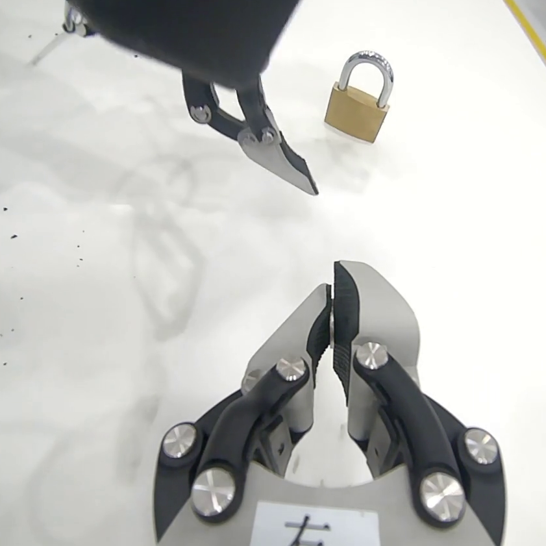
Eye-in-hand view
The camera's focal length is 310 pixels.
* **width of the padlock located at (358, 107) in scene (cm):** 4
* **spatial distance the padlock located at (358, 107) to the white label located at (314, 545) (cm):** 25
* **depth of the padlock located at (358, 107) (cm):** 23
